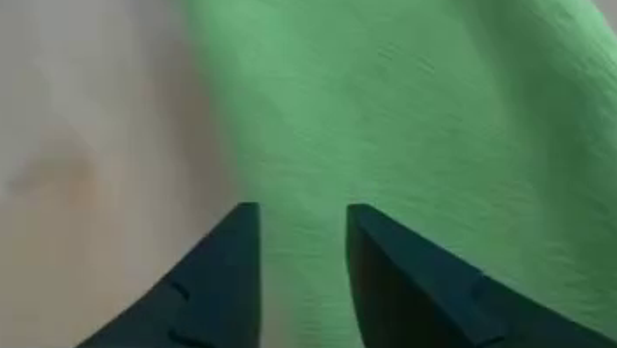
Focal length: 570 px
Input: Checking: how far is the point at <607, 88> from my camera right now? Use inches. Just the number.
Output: 5.1
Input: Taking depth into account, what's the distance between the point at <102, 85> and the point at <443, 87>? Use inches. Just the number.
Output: 4.5
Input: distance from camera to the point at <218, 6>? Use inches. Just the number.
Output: 6.7
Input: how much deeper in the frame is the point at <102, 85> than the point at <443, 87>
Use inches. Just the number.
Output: 1.7
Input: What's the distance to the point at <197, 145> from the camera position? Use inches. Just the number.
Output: 6.9
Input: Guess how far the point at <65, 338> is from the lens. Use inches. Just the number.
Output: 6.7
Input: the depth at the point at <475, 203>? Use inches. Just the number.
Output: 5.5
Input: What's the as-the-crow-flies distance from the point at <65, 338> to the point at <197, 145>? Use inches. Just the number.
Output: 2.8
